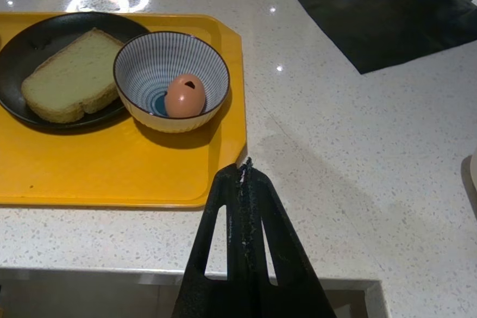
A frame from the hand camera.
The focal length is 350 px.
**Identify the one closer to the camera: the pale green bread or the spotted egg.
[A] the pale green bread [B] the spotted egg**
[B]

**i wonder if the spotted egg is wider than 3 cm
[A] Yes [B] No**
[A]

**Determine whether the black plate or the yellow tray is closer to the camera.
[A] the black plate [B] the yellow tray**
[B]

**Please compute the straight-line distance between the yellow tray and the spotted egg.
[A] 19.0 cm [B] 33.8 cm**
[A]

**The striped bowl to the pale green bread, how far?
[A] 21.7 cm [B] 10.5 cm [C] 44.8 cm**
[B]

